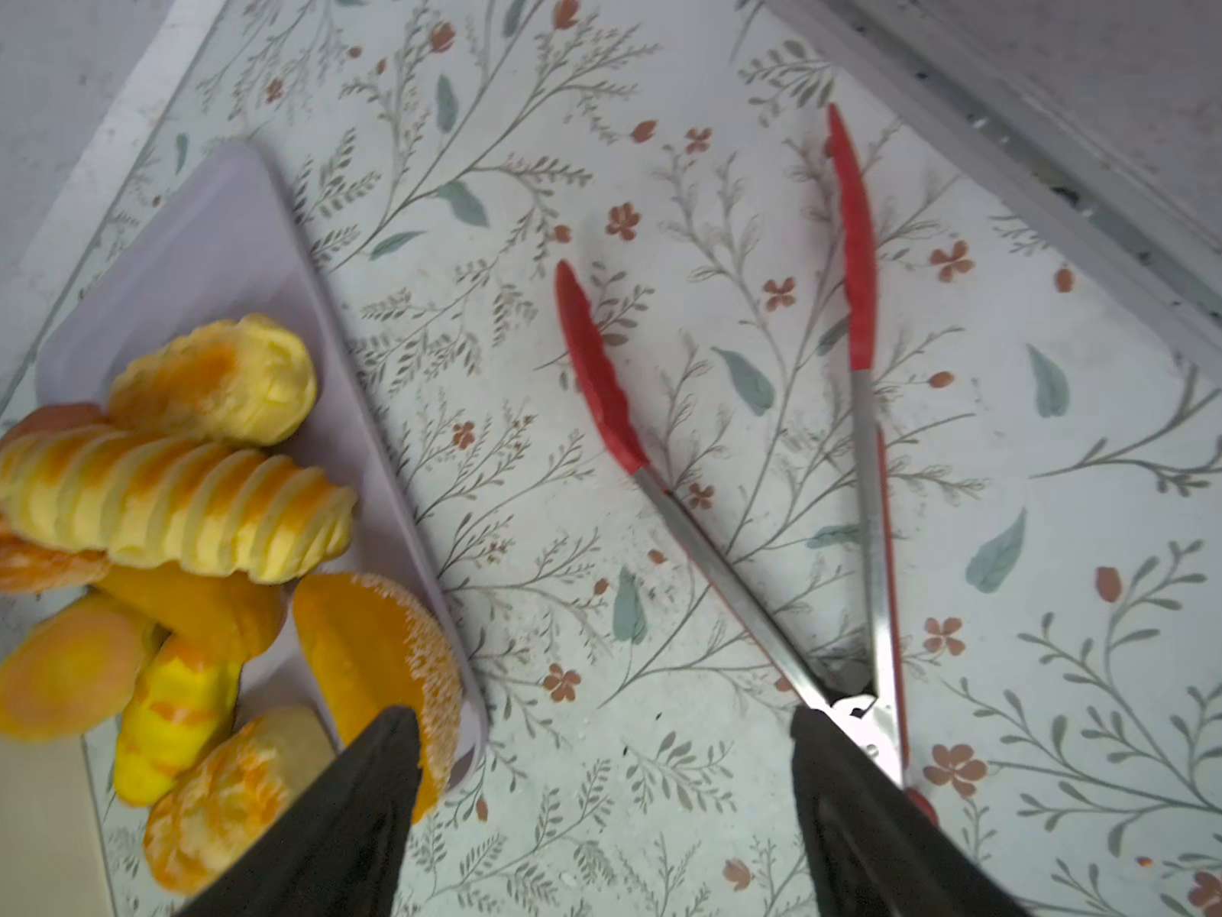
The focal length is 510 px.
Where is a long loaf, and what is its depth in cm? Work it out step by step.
Position in the image: (149, 498)
Edge pixels: (161, 562), (181, 436)
Span in pixels = √((181 - 161)² + (562 - 436)²) = 128 px
Actual span ≈ 5.7 cm
Depth = focal length × actual span / span in pixels = 510 × 5.7 / 128 = 22.7 cm
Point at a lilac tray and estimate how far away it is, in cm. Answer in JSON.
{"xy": [215, 262], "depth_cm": 33.4}
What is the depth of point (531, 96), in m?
0.259
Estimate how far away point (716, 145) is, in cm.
22.7
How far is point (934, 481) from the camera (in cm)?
19.6
